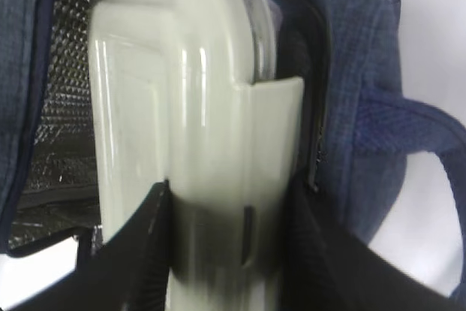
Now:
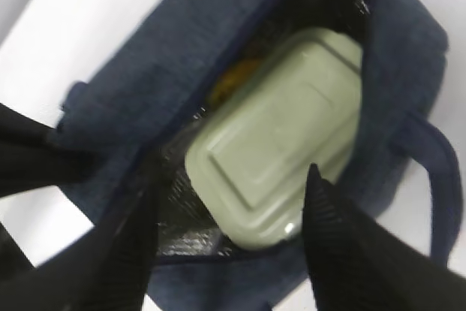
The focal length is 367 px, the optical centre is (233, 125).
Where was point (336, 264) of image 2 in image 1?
on the gripper
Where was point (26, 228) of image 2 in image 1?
[0, 276]
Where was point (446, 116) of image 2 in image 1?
[434, 45]
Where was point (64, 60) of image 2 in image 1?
hidden
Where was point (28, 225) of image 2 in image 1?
[2, 272]
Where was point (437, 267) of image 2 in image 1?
on the gripper
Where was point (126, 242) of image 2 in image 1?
on the gripper
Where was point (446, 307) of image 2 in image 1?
on the gripper
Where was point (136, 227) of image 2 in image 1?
on the gripper
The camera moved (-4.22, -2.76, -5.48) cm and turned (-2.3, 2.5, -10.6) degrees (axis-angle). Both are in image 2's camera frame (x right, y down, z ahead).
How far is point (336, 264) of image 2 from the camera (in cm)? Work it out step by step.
Same point in image 1: it moves with the camera, so can't triangulate
Depth: about 9.2 cm
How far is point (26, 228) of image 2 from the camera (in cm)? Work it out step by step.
Same point in image 1: (0, 276)
Lens distortion: small
With the camera's turn undone = (0, 276) rotated by (2.3, -2.5, 10.6) degrees = (-43, 216)
Shift in x = -43 - 26 = -69 px
Pixels from centre = -43 - 233 = -276 px
Depth = (focal length * move right - pixels from centre * move ahead) / shift = (367 * (-4.22) - (-276) * (-5.48)) / (-69) = (-1548.74 - 1512.48) / (-69) = -3061.22 / (-69) = 44.4 cm
